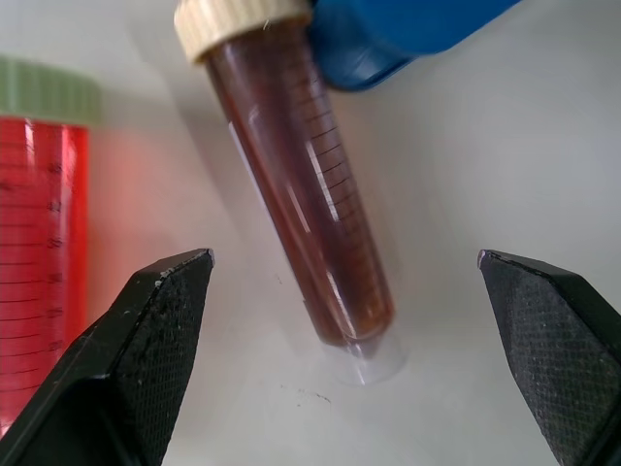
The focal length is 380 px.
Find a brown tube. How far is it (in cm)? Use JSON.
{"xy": [268, 83], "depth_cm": 9.5}
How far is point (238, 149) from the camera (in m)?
0.120
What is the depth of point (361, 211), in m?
0.115
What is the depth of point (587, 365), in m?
0.062
